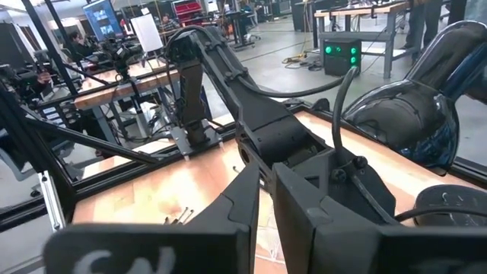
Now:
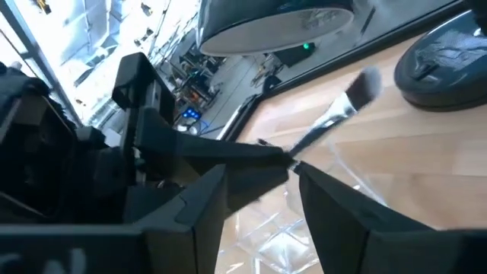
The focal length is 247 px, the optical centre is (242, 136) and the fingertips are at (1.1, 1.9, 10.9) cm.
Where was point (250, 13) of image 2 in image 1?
[393, 135]
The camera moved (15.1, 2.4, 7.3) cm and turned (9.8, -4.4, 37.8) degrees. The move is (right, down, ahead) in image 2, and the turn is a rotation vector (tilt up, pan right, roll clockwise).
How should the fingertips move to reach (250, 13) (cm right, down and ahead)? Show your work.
In image 1: (393, 135)
Lens distortion: small
Corrected for the turn = (393, 135) rotated by (-9.8, 4.4, -37.8) degrees = (395, 74)
Disparity in x = 395 - 250 = 145 px
Pixels from centre = 395 - 242 = 153 px
Depth = (focal length * move right - pixels from centre * move ahead) / disparity = (247 * 15.1 - 153 * 7.3) / 145 = (3729.7 - 1116.9) / 145 = 2612.8 / 145 = 18.0 cm
Right of the camera = (x - centre x) * depth / focal length = (250 - 242) * 18.0 / 247 = 0.6 cm
Down from the camera = (y - centre y) * depth / focal length = (13 - 136) * 18.0 / 247 = -9.0 cm
Offset = (right, down, depth) - fingertips = (0.6, -9.0, 18.0) - (1.1, 1.9, 10.9) = (-0.5, -10.9, 7.1) cm
Between the fingers? no
